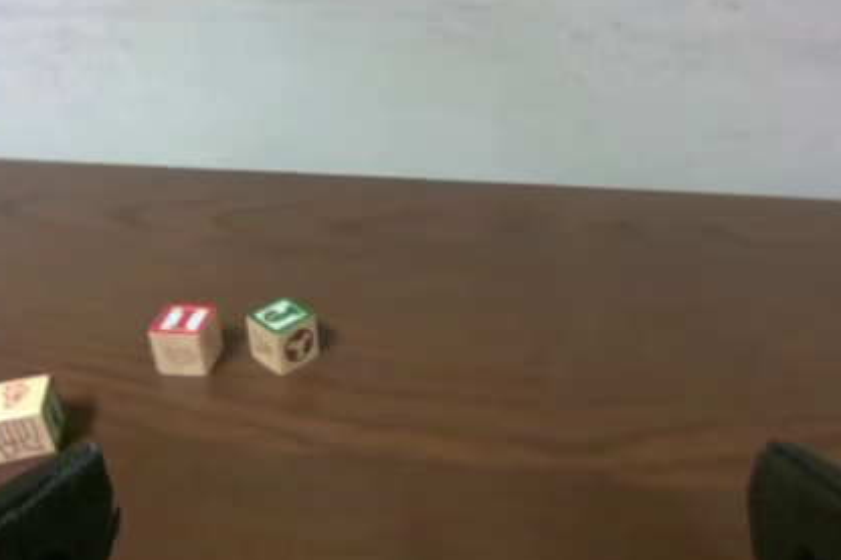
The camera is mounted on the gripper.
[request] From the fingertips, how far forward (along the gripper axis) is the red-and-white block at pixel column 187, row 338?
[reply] Around 9.5 in
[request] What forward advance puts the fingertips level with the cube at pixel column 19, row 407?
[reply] Around 7.1 in
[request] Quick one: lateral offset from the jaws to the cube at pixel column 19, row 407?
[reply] 7.7 in to the left
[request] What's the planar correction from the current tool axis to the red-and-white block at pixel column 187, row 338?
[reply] 5.2 in to the left, 4.9 in down
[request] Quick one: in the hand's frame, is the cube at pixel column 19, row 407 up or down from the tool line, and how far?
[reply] 5.0 in down
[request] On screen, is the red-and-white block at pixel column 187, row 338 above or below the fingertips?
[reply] Above
